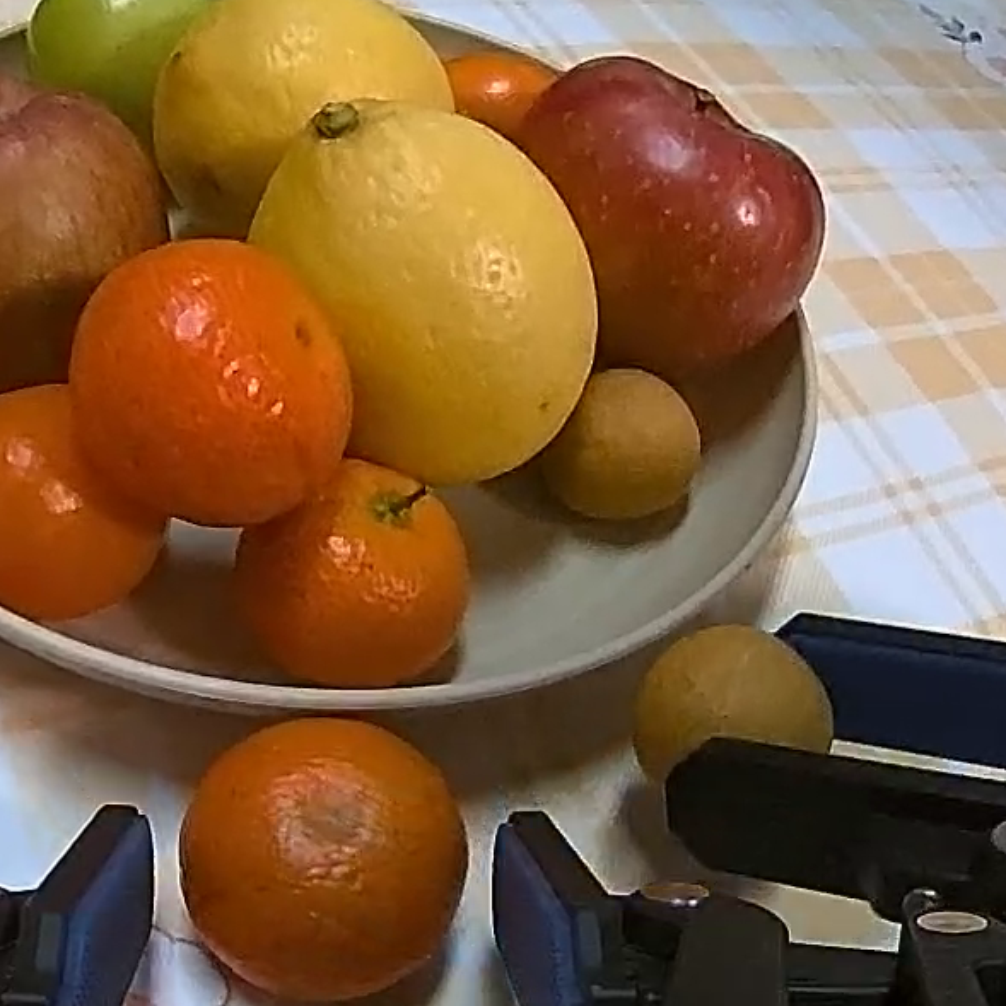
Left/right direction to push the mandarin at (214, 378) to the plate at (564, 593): right.
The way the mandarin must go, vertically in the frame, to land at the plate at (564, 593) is down.
